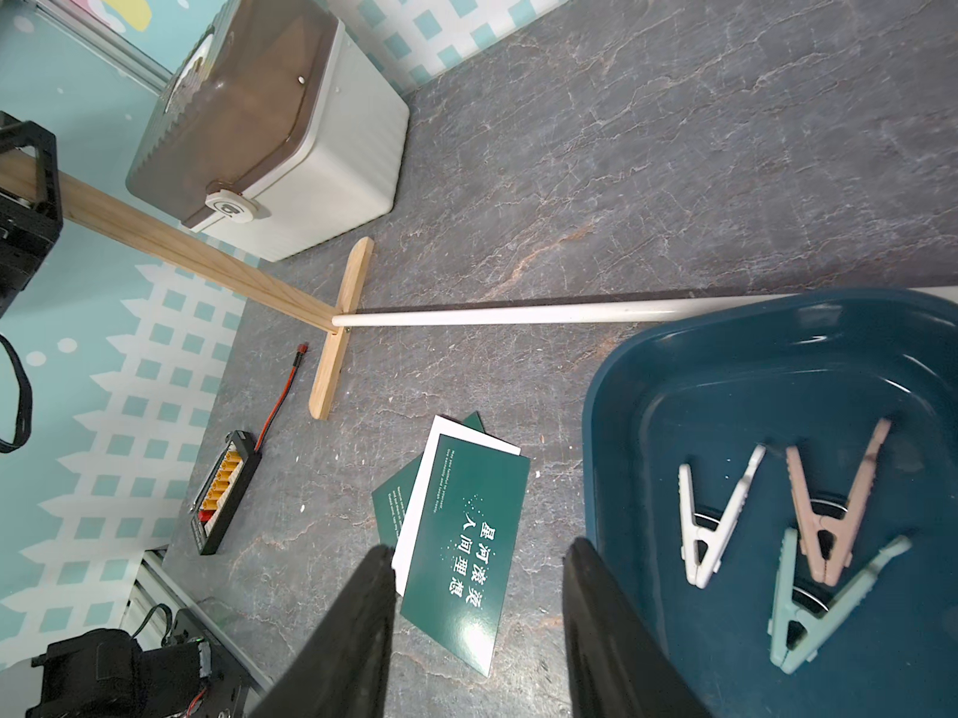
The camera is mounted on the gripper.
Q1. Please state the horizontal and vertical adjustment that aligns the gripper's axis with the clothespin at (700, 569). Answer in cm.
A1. Move 12.0 centimetres right and 11.4 centimetres down.

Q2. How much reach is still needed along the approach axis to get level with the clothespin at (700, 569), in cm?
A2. About 8.7 centimetres.

